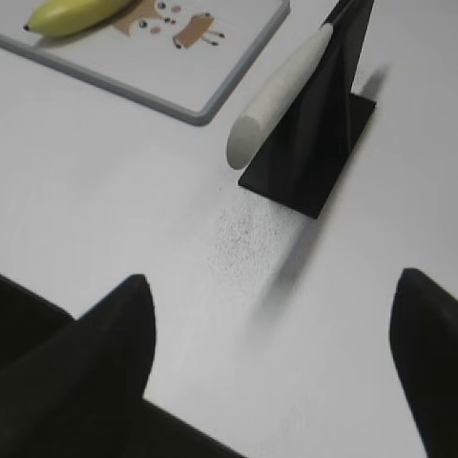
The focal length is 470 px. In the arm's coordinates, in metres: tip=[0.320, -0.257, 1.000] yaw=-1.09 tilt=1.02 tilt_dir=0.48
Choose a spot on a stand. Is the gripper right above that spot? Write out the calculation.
Stand: at (303, 143)
Spot straight below the gripper: (268, 444)
Offset right in the image ≈ 0.027 m
Offset up in the image ≈ 0.203 m
Image right, in the arm's axes = (cos(yaw), sin(yaw)) = (cos(-1.09), sin(-1.09)) = (0.462, -0.887)
Image up, in the arm's axes = (-sin(yaw), cos(yaw)) = (0.887, 0.462)
Move = offset right × image right + offset up × image up = 0.027 × (0.462, -0.887) + 0.203 × (0.887, 0.462) = (0.193, 0.070) m
New position = tip + move = (0.320, -0.257) + (0.193, 0.070) = (0.513, -0.187) m
Distance to move = √(0.193² + 0.070²) = 0.205 m
Lined up (within 0.02 m)? 0.205 ≥ 0.02, so no
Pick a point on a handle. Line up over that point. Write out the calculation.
Handle: at (274, 95)
Spot straight below the gripper: (268, 444)
Offset right in the image ≈ 0.002 m
Offset up in the image ≈ 0.160 m
Image right, in the arm's axes = (cos(yaw), sin(yaw)) = (cos(-1.09), sin(-1.09)) = (0.462, -0.887)
Image up, in the arm's axes = (-sin(yaw), cos(yaw)) = (0.887, 0.462)
Move = offset right × image right + offset up × image up = 0.002 × (0.462, -0.887) + 0.160 × (0.887, 0.462) = (0.143, 0.072) m
New position = tip + move = (0.320, -0.257) + (0.143, 0.072) = (0.463, -0.185) m
Distance to move = √(0.143² + 0.072²) = 0.160 m
Lined up already (within 0.02 m)? 0.160 ≥ 0.02, so no
